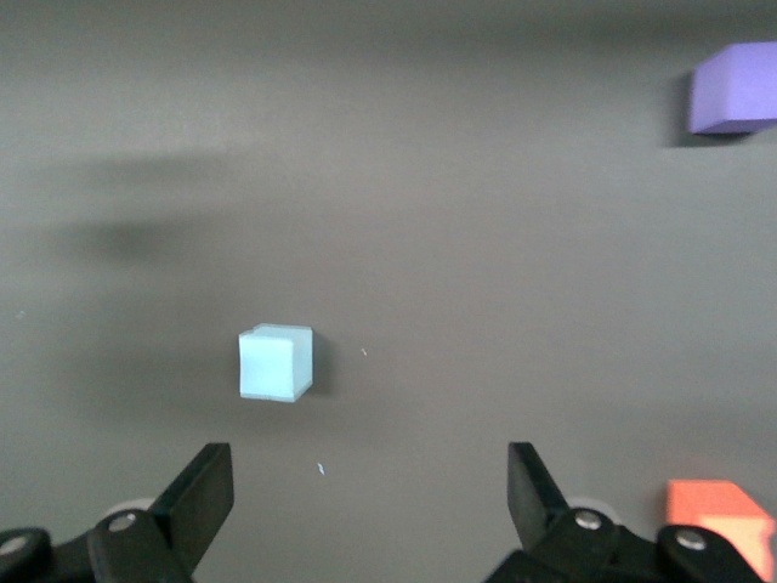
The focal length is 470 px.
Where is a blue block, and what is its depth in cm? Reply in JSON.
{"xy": [276, 352], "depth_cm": 44.6}
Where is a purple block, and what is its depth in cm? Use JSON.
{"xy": [735, 84], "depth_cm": 38.4}
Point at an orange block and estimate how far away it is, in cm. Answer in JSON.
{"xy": [716, 504], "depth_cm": 45.6}
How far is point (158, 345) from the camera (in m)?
0.540
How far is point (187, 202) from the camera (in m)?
0.512
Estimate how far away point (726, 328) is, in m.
0.464
